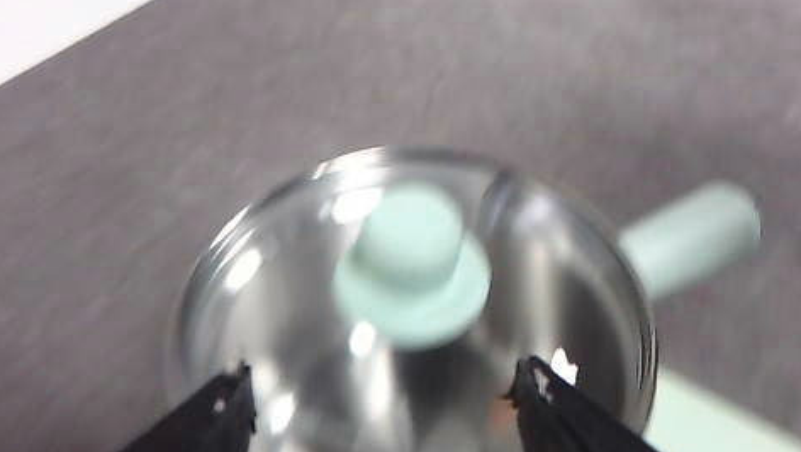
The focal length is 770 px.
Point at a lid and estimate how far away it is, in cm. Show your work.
Position in the image: (380, 293)
Endpoints: (179, 309), (648, 407)
Apparent size = √((648 − 179)² + (407 − 309)²) = 479 px
Physical size ≈ 15.6 cm
Depth = focal length × physical size ÷ apparent size = 770 × 15.6 ÷ 479 = 25.1 cm
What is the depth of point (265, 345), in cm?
28.8
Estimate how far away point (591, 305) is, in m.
0.28
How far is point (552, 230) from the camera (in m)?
0.29
